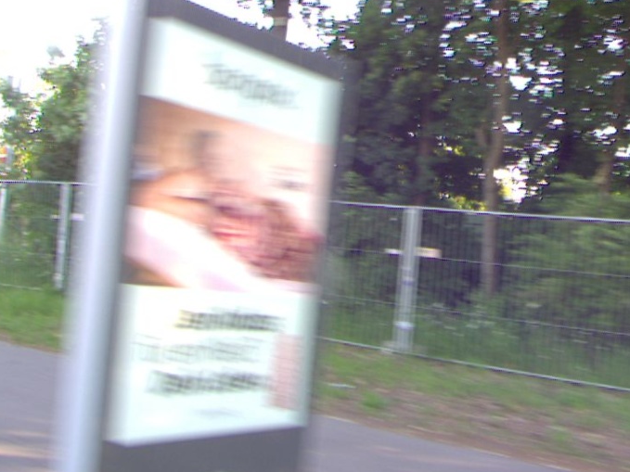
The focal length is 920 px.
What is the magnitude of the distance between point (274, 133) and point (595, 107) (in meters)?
13.7

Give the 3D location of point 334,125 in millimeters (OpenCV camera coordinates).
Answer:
(113, -548, 4801)

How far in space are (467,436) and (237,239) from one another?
3.74 metres

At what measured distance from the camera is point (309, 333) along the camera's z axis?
473cm

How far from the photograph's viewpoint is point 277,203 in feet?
14.7

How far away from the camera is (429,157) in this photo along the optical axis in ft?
57.2

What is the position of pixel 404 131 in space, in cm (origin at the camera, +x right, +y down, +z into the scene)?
(185, -205, 1875)

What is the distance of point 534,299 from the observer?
1193 centimetres

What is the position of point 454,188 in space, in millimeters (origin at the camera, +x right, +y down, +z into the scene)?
(2803, -917, 18228)

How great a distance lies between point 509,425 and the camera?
7899 millimetres

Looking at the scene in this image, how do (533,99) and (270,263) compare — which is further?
(533,99)

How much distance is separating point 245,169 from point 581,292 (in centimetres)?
814

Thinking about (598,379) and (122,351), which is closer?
(122,351)

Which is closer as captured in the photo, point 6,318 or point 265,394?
point 265,394

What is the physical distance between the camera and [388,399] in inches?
329

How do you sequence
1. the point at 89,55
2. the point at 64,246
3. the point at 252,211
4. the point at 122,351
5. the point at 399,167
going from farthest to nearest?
the point at 89,55, the point at 399,167, the point at 64,246, the point at 252,211, the point at 122,351

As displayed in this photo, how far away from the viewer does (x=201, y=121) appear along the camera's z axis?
162 inches

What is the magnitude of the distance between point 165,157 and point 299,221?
90 centimetres

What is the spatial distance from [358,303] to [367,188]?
8.35 feet

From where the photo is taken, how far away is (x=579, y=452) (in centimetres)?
690

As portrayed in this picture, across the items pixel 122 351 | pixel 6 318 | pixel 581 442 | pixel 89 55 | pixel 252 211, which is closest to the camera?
pixel 122 351

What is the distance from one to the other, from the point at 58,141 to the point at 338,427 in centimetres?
1173

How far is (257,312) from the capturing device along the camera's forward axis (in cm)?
441
